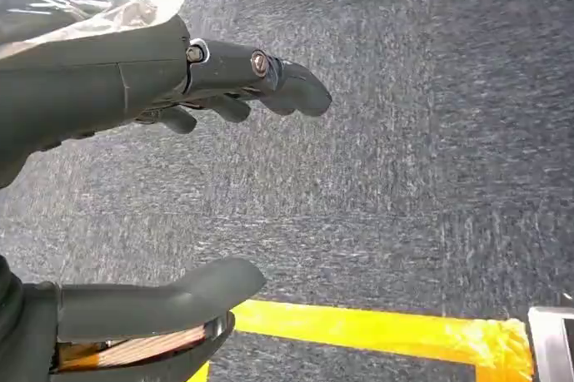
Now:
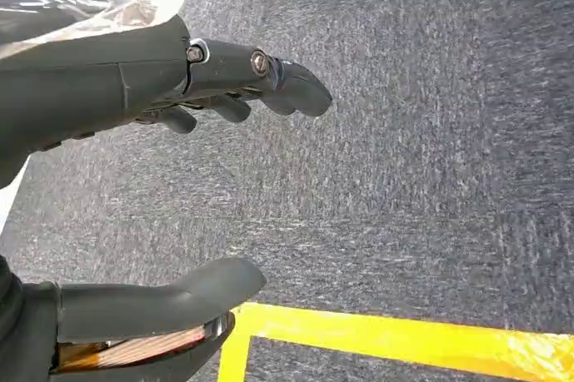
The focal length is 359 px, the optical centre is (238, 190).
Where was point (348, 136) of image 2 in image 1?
[311, 138]
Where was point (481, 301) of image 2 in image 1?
[424, 292]
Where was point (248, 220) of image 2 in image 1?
[216, 217]
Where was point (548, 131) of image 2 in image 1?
[485, 138]
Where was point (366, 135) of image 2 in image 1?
[327, 137]
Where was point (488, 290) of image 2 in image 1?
[430, 281]
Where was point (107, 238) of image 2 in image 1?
[77, 233]
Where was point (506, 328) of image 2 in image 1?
[443, 315]
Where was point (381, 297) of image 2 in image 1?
[336, 289]
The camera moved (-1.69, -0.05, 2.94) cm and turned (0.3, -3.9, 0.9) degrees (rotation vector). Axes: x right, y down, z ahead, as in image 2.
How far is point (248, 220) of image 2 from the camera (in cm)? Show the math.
Match in image 1: (216, 217)
Lens distortion: small
With the camera's turn undone = (216, 217) rotated by (-0.3, 3.9, -0.9) degrees = (241, 219)
Parallax in x = 241 - 248 = -7 px, too small to triangulate
Depth by eye: about 76.6 cm
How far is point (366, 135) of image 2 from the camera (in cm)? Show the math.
Match in image 1: (327, 137)
Lens distortion: small
With the camera's turn undone = (327, 137) rotated by (-0.3, 3.9, -0.9) degrees = (352, 136)
Parallax in x = 352 - 366 = -14 px
Pixels from centre = 352 - 238 = 114 px
Depth = (focal length * move right - pixels from centre * move ahead) / parallax = (359 * (-1.69) - 114 * 2.94) / (-14) = (-606.71 - 335.16) / (-14) = -941.87 / (-14) = 67.3 cm
